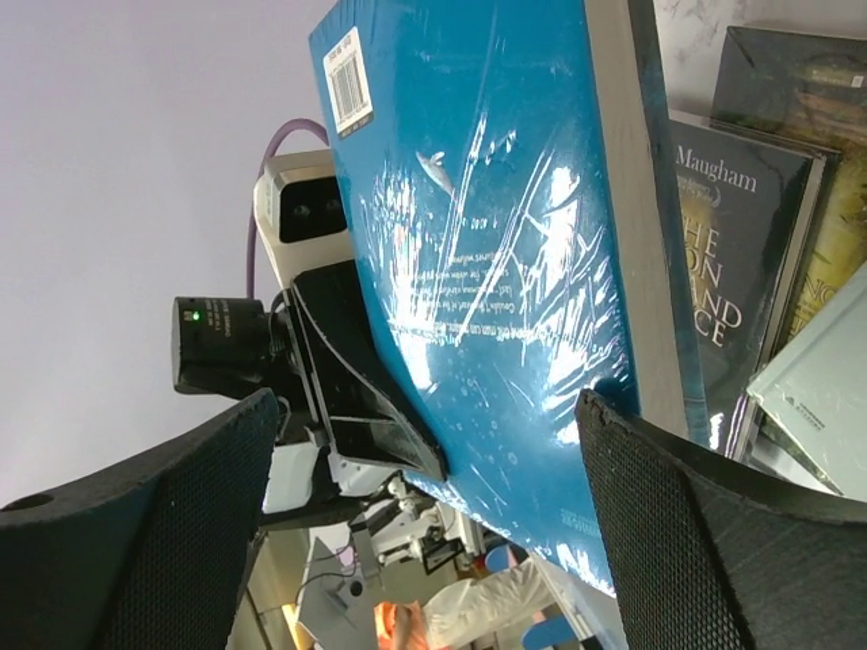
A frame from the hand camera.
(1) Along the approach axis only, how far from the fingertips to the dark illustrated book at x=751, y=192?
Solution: 14.6cm
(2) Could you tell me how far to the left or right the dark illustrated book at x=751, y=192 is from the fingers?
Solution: 16.9cm right
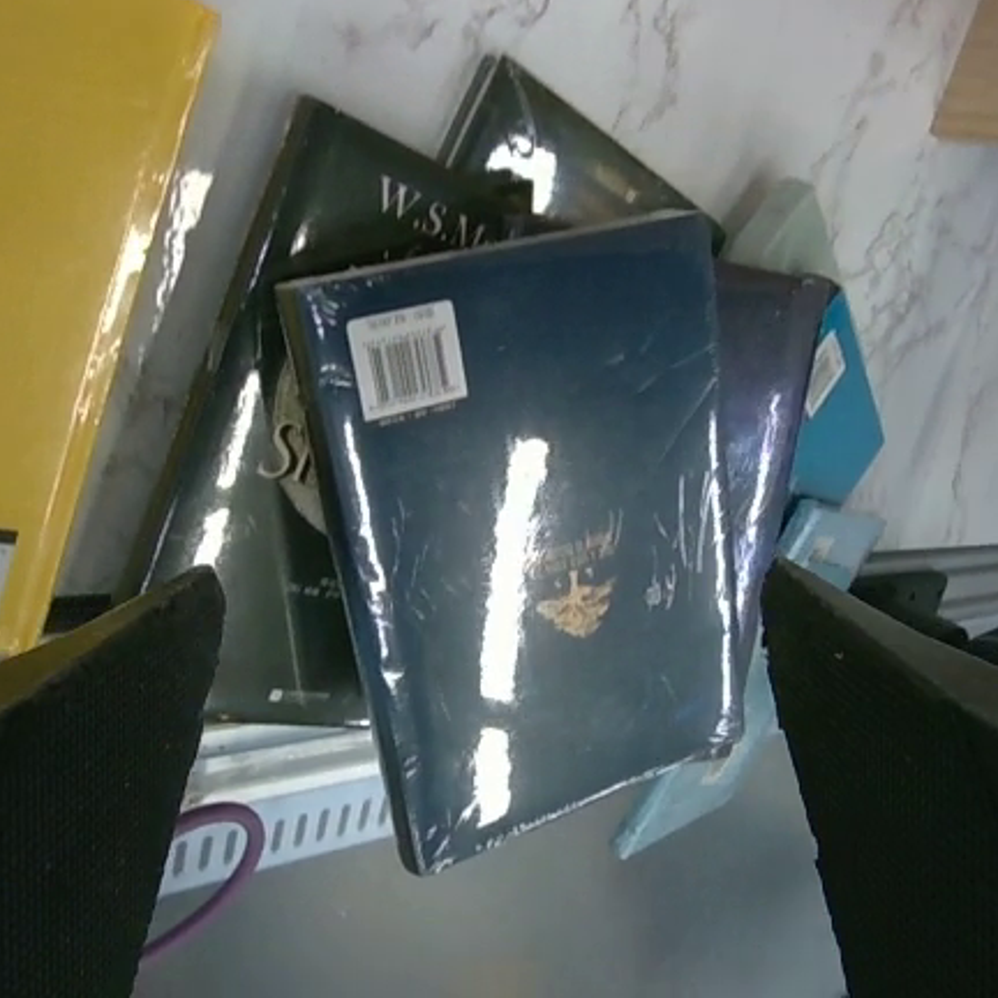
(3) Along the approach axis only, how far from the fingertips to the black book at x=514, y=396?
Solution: 12.5cm
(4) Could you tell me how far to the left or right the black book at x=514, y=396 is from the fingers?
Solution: 0.9cm right
